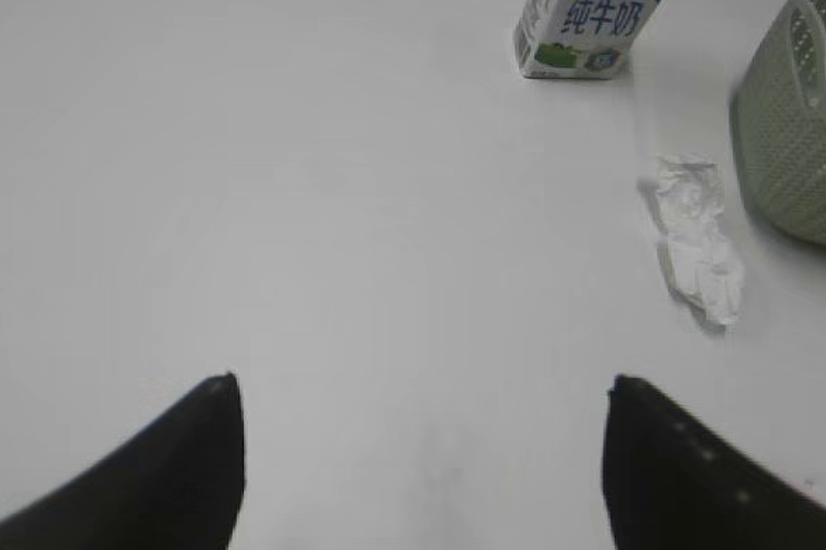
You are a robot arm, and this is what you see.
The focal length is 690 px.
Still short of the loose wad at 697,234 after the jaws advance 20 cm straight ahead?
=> Yes
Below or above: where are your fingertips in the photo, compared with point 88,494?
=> Above
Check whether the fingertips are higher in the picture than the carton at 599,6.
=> No
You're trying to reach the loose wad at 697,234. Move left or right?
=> right
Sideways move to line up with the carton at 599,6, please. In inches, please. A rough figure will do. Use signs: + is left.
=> -4
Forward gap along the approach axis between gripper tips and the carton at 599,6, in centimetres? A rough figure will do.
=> 33
